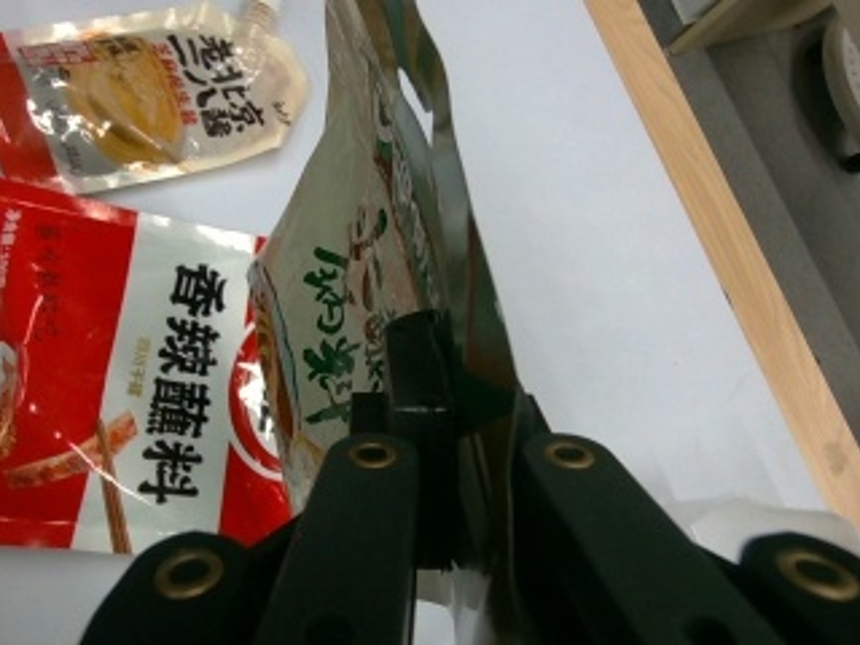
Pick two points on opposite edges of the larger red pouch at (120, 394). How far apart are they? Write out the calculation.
Physical span ≈ 15.0 cm
Edge pixels: (89, 549), (156, 217)
Span in the image = √((156 - 89)² + (549 - 217)²) = 339 px
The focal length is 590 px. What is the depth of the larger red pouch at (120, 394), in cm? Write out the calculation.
Depth = focal length × physical span / span in the image = 590 × 15.0 / 339 = 26.1 cm
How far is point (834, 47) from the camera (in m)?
1.507
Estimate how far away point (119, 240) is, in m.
0.268
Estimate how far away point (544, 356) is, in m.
0.349
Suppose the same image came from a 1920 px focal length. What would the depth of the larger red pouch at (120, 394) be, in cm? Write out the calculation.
Depth = focal length × physical span / span in the image = 1920 × 15.0 / 339 = 85.0 cm
